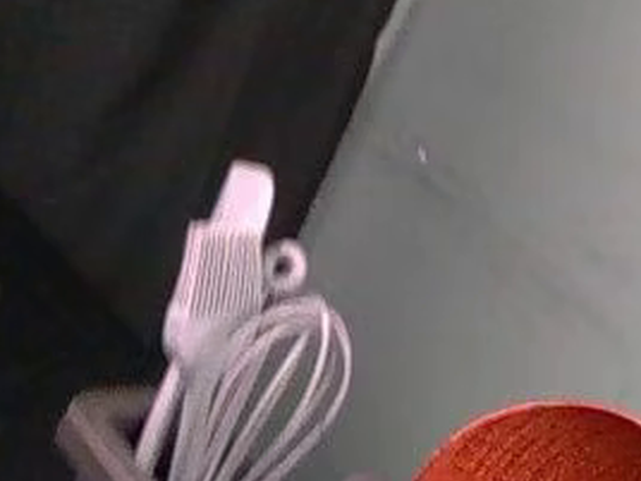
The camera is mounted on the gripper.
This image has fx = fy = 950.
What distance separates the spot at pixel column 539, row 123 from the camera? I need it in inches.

around 34.3 inches

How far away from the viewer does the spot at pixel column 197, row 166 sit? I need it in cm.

around 100.7 centimeters

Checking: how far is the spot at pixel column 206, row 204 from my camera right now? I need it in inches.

around 40.4 inches

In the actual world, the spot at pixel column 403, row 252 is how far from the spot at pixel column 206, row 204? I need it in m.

around 0.215 meters

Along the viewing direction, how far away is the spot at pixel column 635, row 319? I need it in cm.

around 80.9 centimeters

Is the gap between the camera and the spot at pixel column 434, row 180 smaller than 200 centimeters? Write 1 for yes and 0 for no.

1

